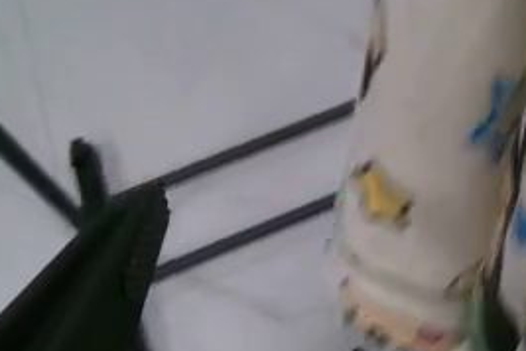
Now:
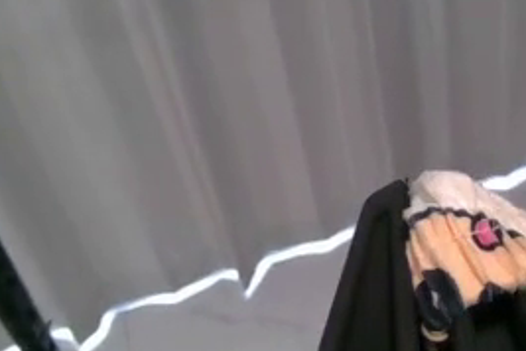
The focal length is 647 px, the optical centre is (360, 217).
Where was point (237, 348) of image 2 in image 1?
[156, 0]
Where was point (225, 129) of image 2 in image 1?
out of view
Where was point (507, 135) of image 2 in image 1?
out of view
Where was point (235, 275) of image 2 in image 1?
out of view
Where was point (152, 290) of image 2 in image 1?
out of view
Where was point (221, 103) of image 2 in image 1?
out of view
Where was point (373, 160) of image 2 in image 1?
out of view
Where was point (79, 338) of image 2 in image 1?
out of view
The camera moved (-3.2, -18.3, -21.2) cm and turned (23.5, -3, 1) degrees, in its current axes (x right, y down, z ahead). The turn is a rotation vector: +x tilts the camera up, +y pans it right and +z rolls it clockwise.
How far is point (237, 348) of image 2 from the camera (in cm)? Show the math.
Match in image 1: (156, 0)
Lens distortion: small
Without the rotation = (156, 0) rotated by (-23.5, 3, -1) degrees = (200, 277)
Parallax in y = 277 - 348 = -71 px
Pixels from centre = 277 - 217 = 60 px
Depth = (focal length * move down - pixels from centre * move ahead) / parallax = (647 * (-18.3) - 60 * (-21.2)) / (-71) = (-11840.1 - (-1272)) / (-71) = -10568.1 / (-71) = 148.8 cm
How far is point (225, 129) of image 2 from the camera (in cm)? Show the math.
Match in image 1: out of view, so can't triangulate
Depth: about 146.8 cm
